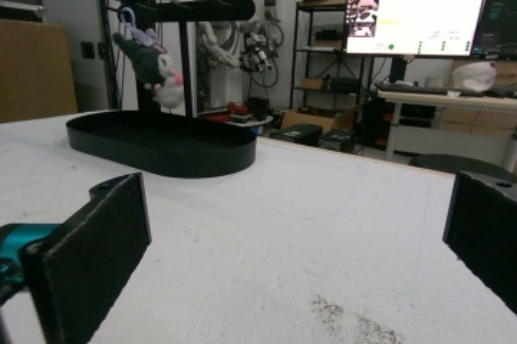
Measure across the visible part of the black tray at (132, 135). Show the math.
Physical span ~ 25.4 cm
Opposite edges: (68, 130), (254, 157)
Apparent span = sqrt((254 - 68)**2 + (157 - 130)**2) = 188 px
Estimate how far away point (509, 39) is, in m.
1.405
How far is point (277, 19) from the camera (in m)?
3.205
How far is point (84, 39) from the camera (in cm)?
210.9
